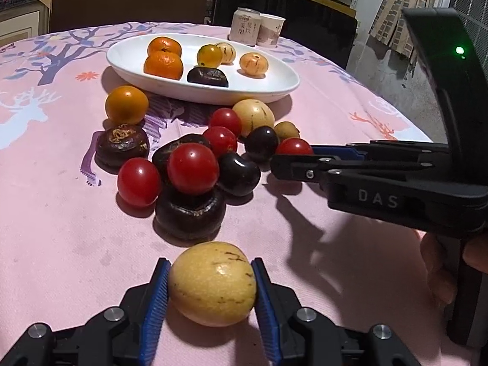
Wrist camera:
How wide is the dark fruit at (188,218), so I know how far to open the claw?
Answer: about 25 millimeters
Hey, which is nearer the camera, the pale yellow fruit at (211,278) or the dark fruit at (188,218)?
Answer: the pale yellow fruit
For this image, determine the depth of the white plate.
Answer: about 311 millimeters
